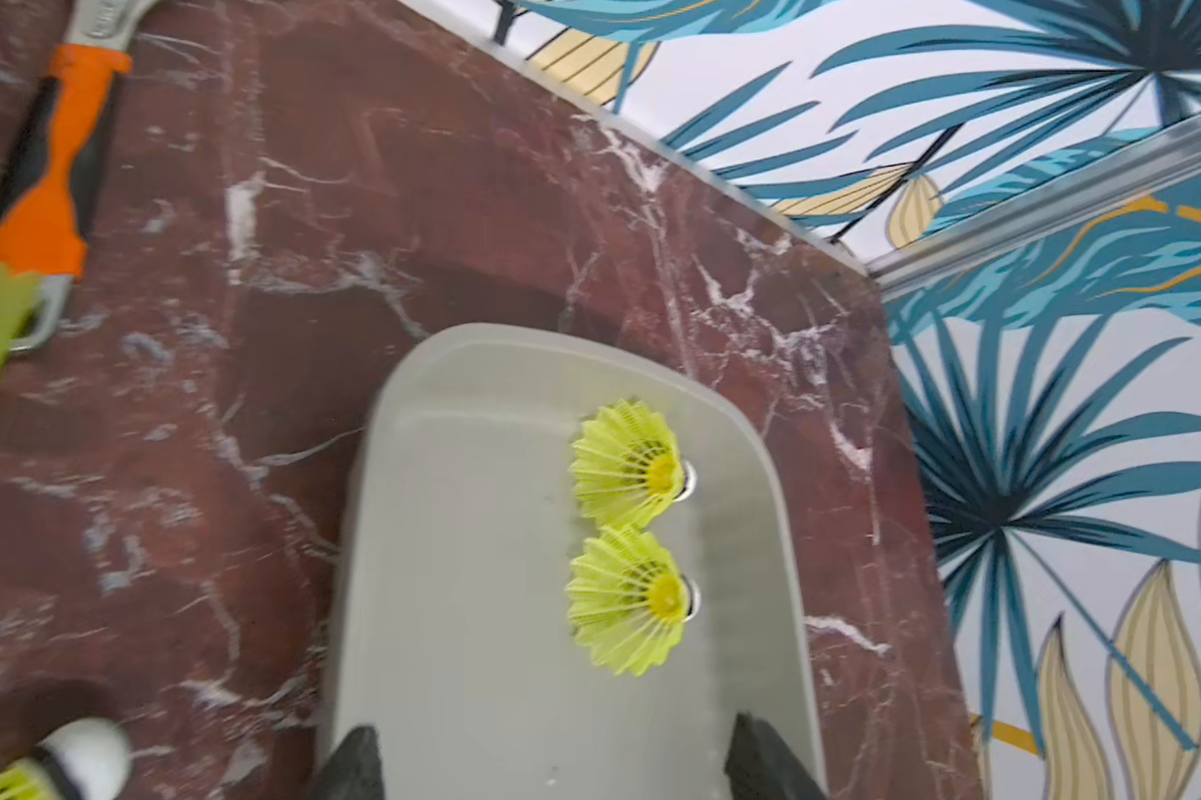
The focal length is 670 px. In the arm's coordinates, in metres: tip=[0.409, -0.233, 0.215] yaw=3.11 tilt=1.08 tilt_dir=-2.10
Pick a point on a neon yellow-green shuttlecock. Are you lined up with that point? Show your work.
Neon yellow-green shuttlecock: at (629, 469)
Spot straight below the gripper: (178, 715)
Error right in the picture ≈ 0.194 m
Error up in the picture ≈ 0.108 m
Picture right, in the arm's axes = (cos(yaw), sin(yaw)) = (cos(3.11), sin(3.11)) = (-1.000, 0.032)
Picture up, in the arm's axes = (-sin(yaw), cos(yaw)) = (-0.032, -1.000)
Move = error right × picture right + error up × picture up = 0.194 × (-1.000, 0.032) + 0.108 × (-0.032, -1.000) = (-0.197, -0.102) m
New position = tip + move = (0.409, -0.233) + (-0.197, -0.102) = (0.212, -0.335) m
Length of the move = √((-0.197)² + (-0.102)²) = 0.222 m
Lined up (within 0.02 m)? 0.222 ≥ 0.02, so no
